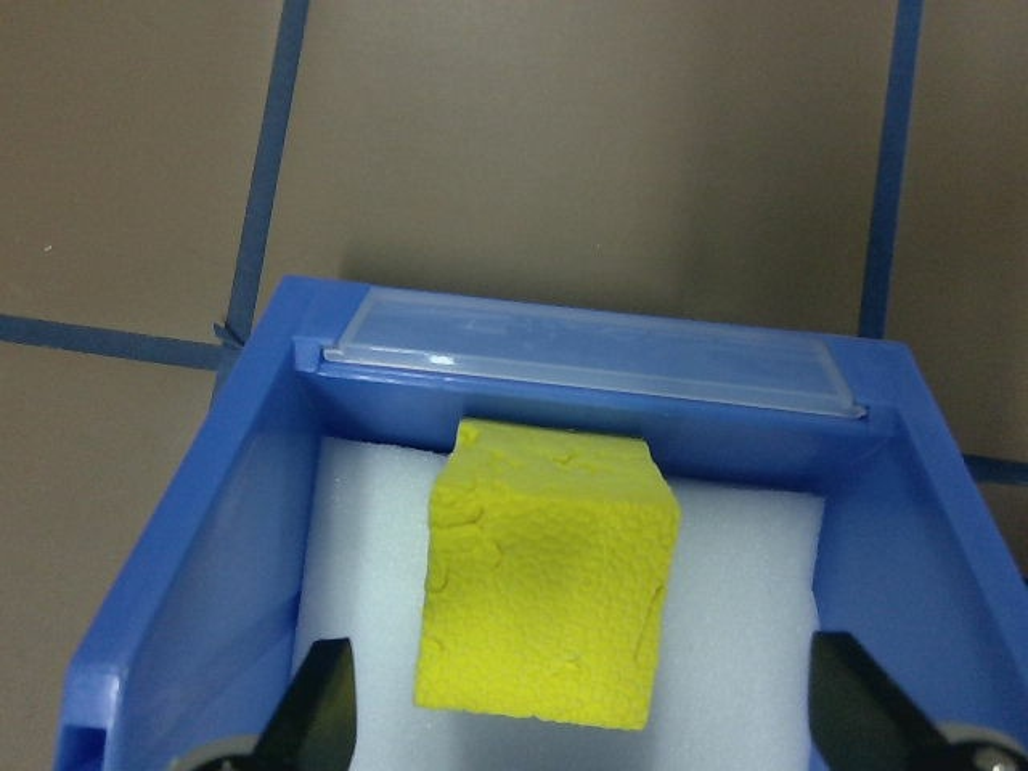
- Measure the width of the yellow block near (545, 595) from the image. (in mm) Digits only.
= 57
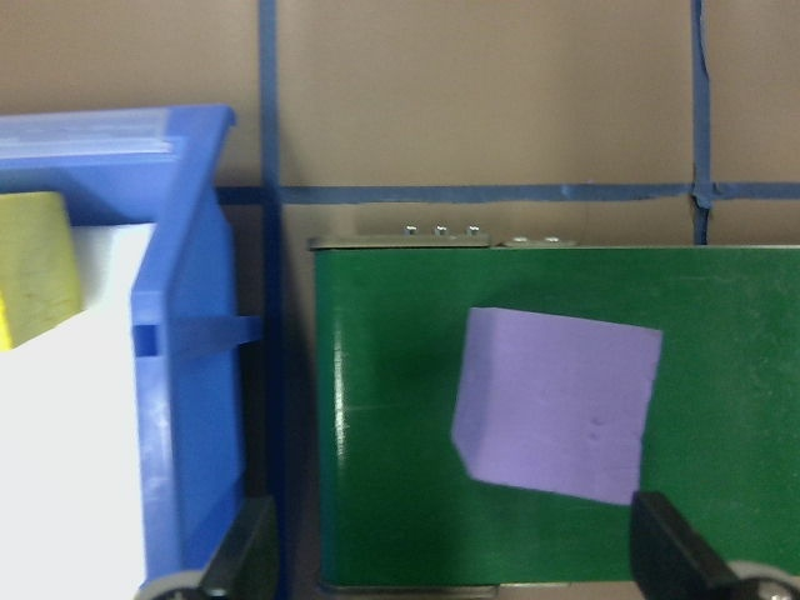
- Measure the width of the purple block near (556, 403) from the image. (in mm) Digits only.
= 82
